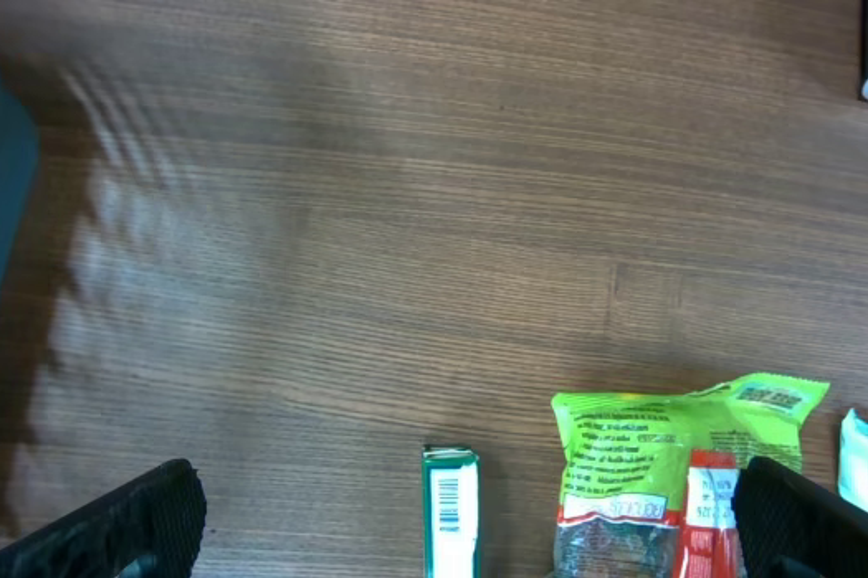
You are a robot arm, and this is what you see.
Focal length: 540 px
> Which way should the end effector shift to line up with the printed barcode near (x=447, y=497), left or right?
Confirmed: left.
> In 3D, how far are the fingertips from the packet near (x=630, y=435)?
Looks like 0.163 m.
> in my own camera frame should I move up or down so I'm pointing straight at the printed barcode near (x=447, y=497)
The answer is down.
> Forward gap along the approach axis between gripper tips and the printed barcode near (x=447, y=497)?
Around 0.102 m to go.
